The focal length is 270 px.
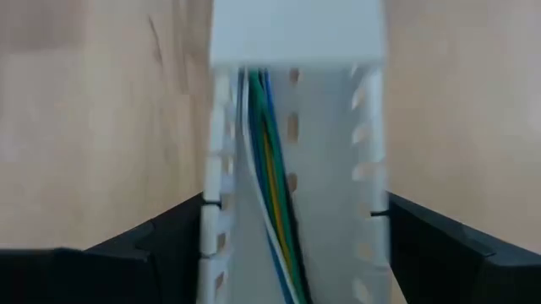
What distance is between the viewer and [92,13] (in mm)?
146

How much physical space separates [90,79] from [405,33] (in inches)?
6.39

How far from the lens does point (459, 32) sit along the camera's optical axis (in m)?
0.135

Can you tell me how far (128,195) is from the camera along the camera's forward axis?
13.0 cm

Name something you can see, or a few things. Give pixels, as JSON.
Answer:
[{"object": "cables", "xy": [272, 160]}]

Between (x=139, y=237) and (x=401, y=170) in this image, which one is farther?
(x=401, y=170)

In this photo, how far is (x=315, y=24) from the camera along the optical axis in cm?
8.2

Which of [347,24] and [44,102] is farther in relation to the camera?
[44,102]

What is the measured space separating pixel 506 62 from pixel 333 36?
0.355 feet

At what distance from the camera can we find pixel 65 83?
0.141 m

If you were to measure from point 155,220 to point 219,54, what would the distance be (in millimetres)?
51

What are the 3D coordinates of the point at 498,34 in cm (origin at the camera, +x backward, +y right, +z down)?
(-13.4, 11.1, -5.9)

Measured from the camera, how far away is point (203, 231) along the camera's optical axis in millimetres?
77

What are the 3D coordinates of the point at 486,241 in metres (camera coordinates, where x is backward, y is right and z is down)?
(-0.063, 0.050, 0.021)

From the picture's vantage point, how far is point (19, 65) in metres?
0.143

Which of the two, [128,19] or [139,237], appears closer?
[139,237]

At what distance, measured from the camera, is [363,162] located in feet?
0.414
